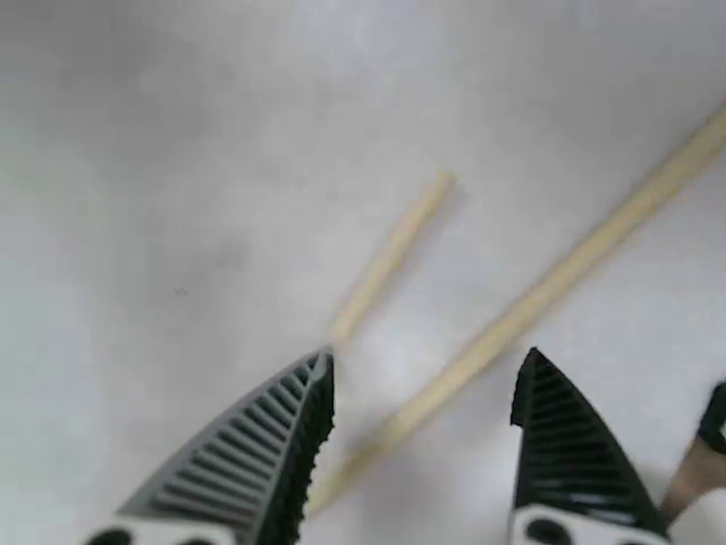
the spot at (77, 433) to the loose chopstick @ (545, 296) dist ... 0.144 meters
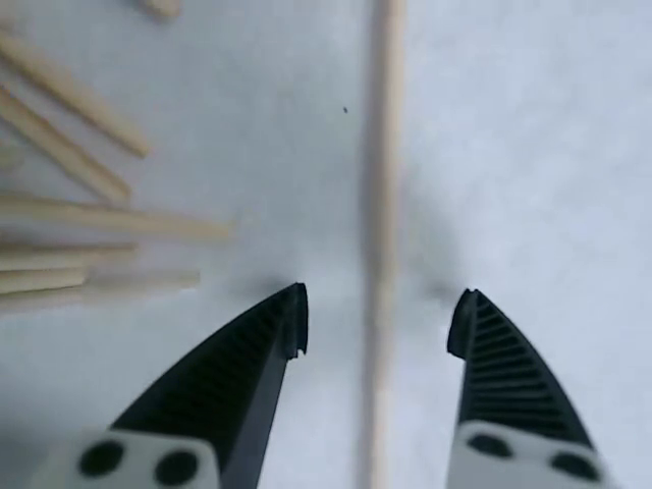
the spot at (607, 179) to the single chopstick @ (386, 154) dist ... 0.062 meters
